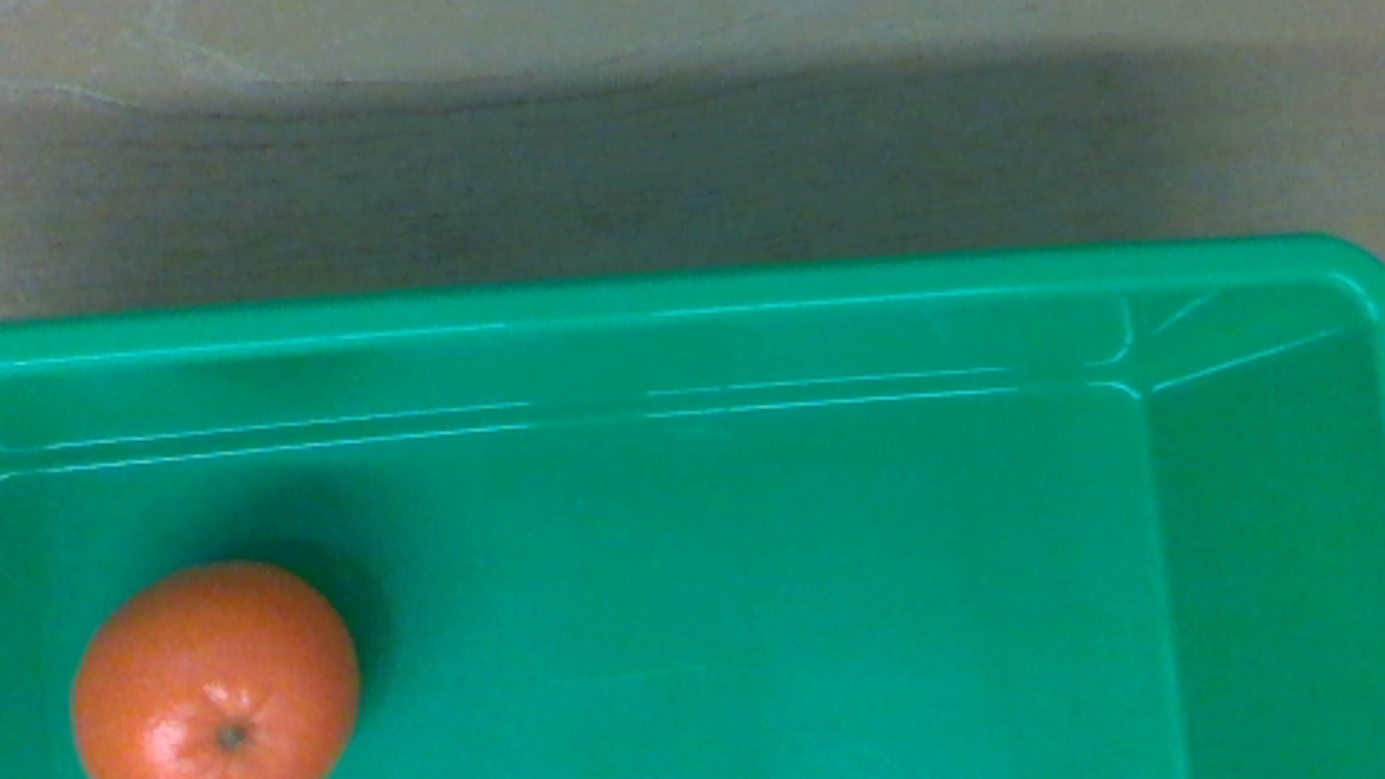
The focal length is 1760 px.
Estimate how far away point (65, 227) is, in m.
0.53
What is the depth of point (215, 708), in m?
0.44
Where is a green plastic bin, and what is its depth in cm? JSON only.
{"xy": [986, 560], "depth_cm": 53.2}
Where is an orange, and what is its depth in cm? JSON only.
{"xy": [215, 699], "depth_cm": 44.4}
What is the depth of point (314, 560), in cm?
51.8
